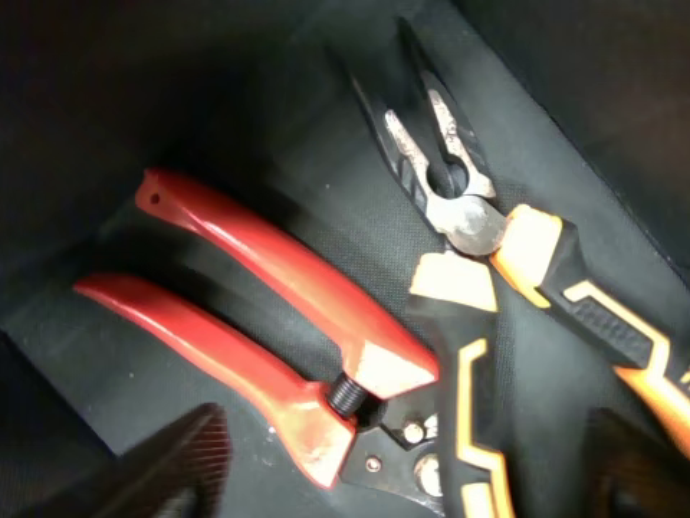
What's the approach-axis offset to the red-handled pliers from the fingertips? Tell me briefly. The along-axis distance from the fingertips to the red-handled pliers works out to 2.2 cm.
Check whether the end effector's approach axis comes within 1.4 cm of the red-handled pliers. No.
